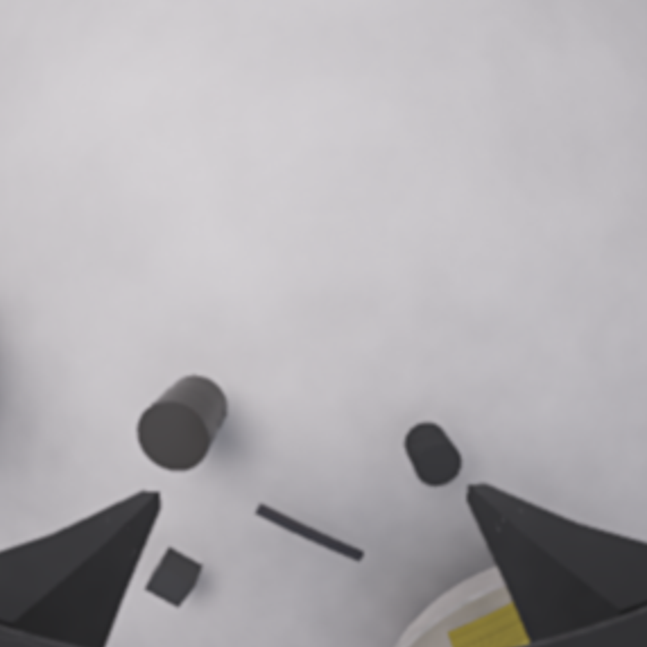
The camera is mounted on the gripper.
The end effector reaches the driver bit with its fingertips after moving one millimetre to the left, fifty-one millimetres down and sixty-three millimetres forward.
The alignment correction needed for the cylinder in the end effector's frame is forty-five millimetres to the left and thirteen millimetres up.
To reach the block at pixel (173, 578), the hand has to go left.
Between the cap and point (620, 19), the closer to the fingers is the cap.
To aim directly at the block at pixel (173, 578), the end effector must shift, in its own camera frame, down.
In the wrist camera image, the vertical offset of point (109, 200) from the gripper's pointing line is ninety-six millimetres up.
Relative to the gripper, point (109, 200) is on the left.
